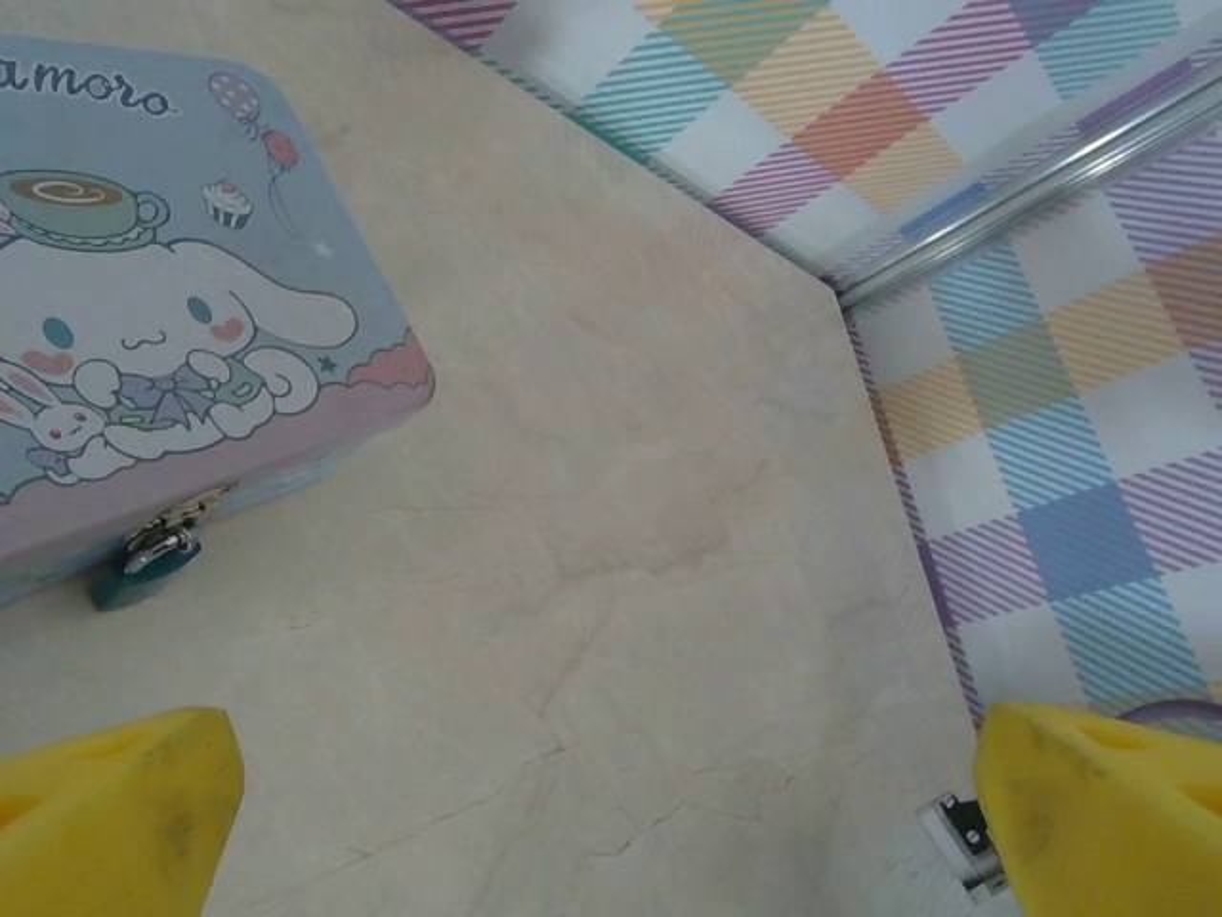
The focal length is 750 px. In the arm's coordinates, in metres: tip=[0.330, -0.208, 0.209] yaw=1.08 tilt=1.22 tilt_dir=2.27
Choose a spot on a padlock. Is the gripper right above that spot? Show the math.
Padlock: at (144, 568)
Spot straight below the gripper: (110, 870)
Offset right in the picture ≈ -0.025 m, after correcting for the viewing angle (in raw pixels, the point is right of the landing spot)
Offset up in the picture ≈ 0.072 m
Picture right, in the arm's axes = (cos(yaw), sin(yaw)) = (cos(1.08), sin(1.08)) = (0.471, 0.882)
Picture up, in the arm's axes = (-sin(yaw), cos(yaw)) = (-0.882, 0.471)
Move = offset right · picture right + offset up · picture up = -0.025 · (0.471, 0.882) + 0.072 · (-0.882, 0.471) = (-0.075, 0.012) m
Goal = tip + move = (0.330, -0.208) + (-0.075, 0.012) = (0.255, -0.196) m
Length of the move = √((-0.075)² + 0.012²) = 0.076 m
Lined up (within 0.02 m)? 0.076 ≥ 0.02, so no
